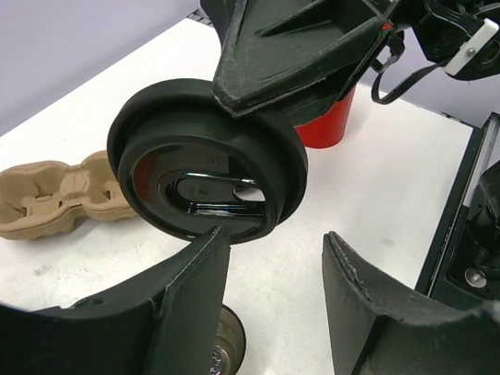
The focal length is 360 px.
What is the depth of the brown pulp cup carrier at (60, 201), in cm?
48.8
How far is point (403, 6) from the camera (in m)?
0.220
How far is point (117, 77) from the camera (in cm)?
72.1
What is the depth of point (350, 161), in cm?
62.5
